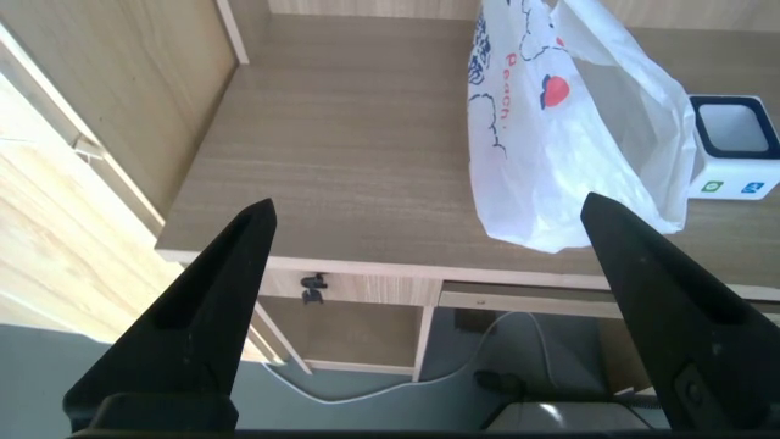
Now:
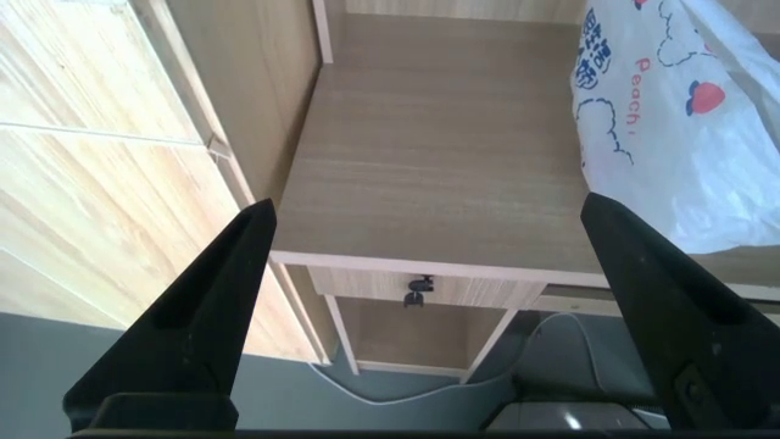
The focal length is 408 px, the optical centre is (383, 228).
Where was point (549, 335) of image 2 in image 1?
[505, 334]
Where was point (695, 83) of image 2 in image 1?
[547, 77]
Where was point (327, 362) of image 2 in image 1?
[280, 362]
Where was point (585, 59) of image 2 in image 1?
[474, 55]
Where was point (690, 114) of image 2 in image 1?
[543, 107]
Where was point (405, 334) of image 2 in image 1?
[355, 333]
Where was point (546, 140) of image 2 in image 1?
[449, 137]
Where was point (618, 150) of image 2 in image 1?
[496, 145]
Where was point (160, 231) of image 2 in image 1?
[64, 231]
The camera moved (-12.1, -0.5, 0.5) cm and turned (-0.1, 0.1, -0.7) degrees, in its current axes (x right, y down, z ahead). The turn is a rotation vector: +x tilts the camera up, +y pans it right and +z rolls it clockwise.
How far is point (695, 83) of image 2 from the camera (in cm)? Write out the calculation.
Match in image 1: (547, 77)
Lens distortion: small
With the camera's turn undone = (547, 77) rotated by (0.1, -0.1, 0.7) degrees = (548, 78)
Parallax in x = 548 - 695 = -147 px
Pixels from centre = 548 - 383 = 165 px
Depth = (focal length · move right - pixels from centre · move ahead) / parallax = (408 · (-12.1) - 165 · 0.5) / (-147) = (-4936.8 - 82.5) / (-147) = -5019.3 / (-147) = 34.1 cm
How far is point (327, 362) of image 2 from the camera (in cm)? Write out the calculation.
Match in image 1: (280, 362)
Lens distortion: small
With the camera's turn undone = (280, 362) rotated by (0.1, -0.1, 0.7) degrees = (278, 360)
Parallax in x = 278 - 327 = -49 px
Pixels from centre = 278 - 383 = -105 px
Depth = (focal length · move right - pixels from centre · move ahead) / parallax = (408 · (-12.1) - (-105) · 0.5) / (-49) = (-4936.8 - (-52.5)) / (-49) = -4884.3 / (-49) = 99.7 cm
